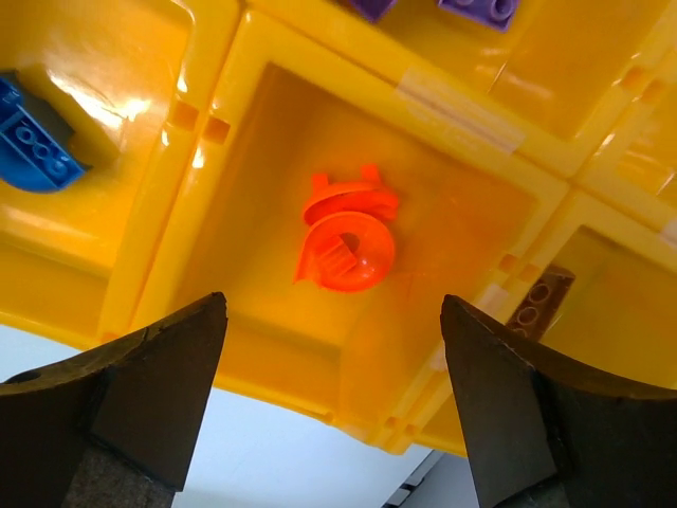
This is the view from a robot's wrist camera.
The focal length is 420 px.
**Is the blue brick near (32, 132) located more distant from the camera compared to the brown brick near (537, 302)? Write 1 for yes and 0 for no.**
0

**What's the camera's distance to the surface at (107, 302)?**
14.6 cm

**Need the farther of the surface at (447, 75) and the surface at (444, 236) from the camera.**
The surface at (444, 236)

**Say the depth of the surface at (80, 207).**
20.4 cm

